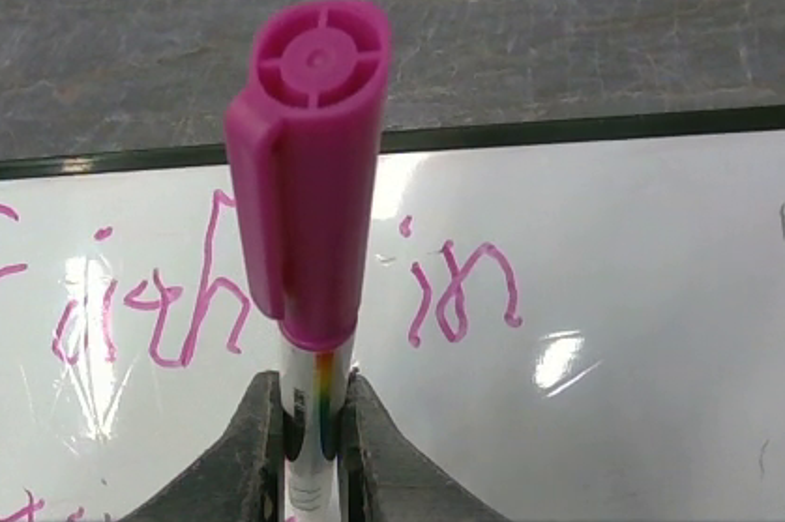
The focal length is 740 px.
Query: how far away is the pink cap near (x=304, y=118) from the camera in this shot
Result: The pink cap near (x=304, y=118) sits about 0.06 meters away.
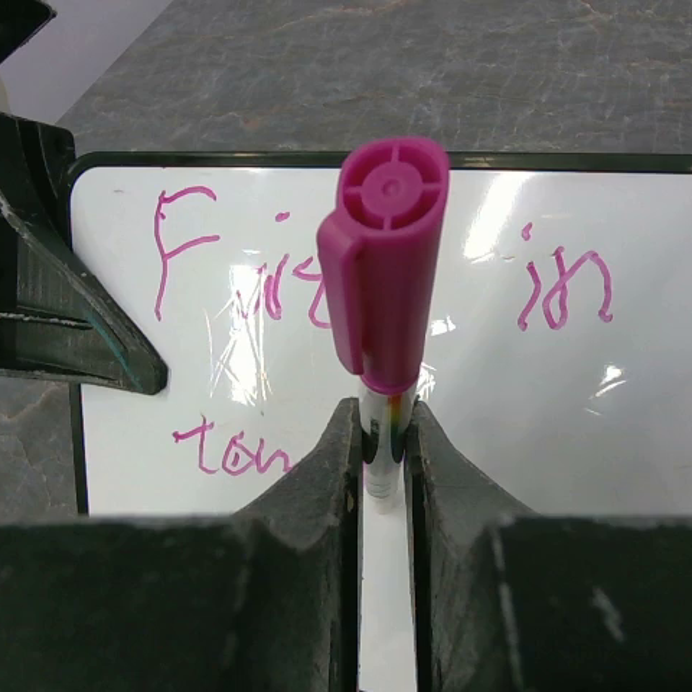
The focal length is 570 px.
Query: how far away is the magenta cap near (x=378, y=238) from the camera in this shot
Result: The magenta cap near (x=378, y=238) sits about 0.06 meters away.
